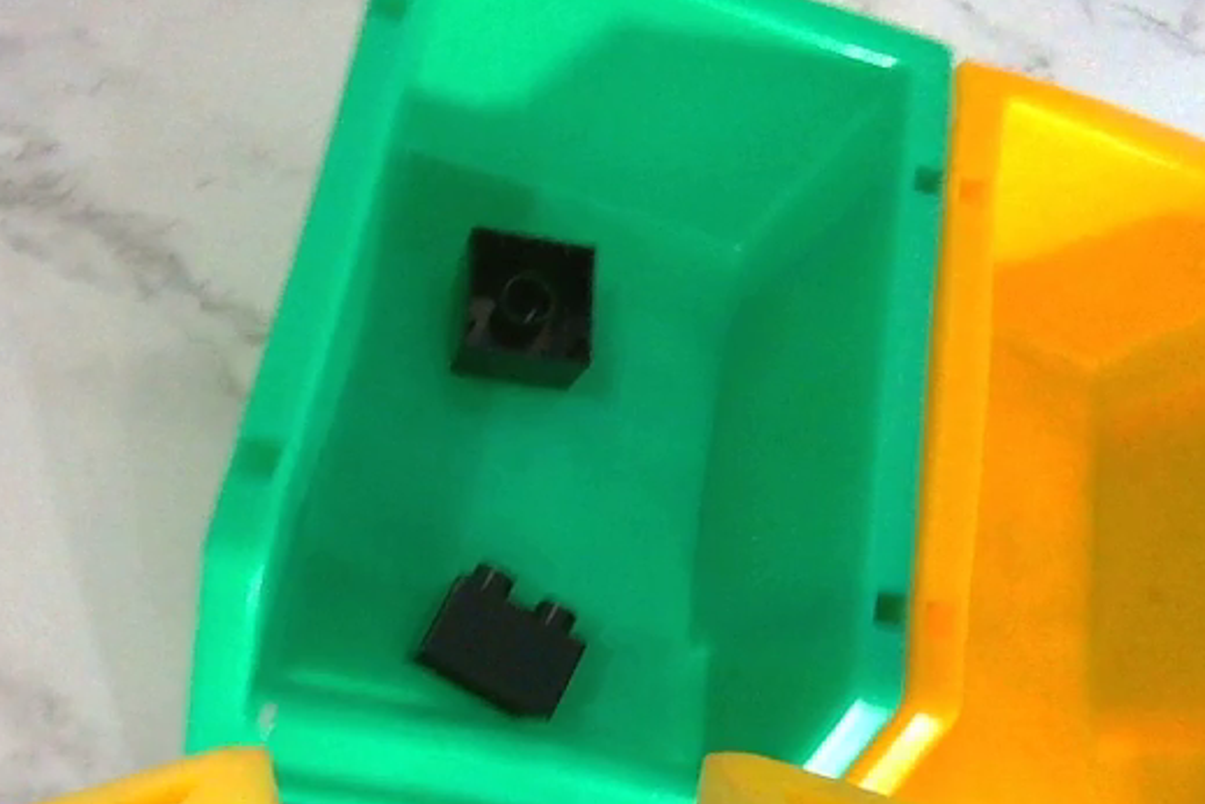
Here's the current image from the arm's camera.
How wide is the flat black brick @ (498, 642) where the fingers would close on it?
2.2 cm
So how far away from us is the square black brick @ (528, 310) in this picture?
22.4 cm
